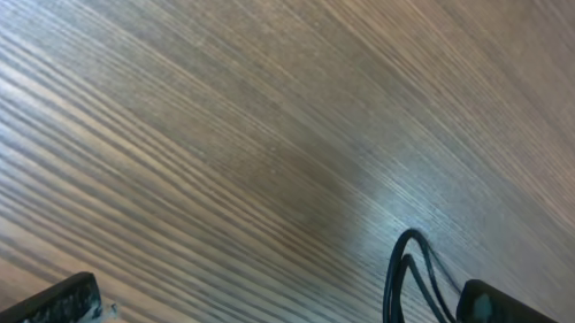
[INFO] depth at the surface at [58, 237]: 8.7 inches.
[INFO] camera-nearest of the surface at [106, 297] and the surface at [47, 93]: The surface at [47, 93].
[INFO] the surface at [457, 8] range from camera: 9.9 inches.
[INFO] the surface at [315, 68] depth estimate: 9.3 inches.
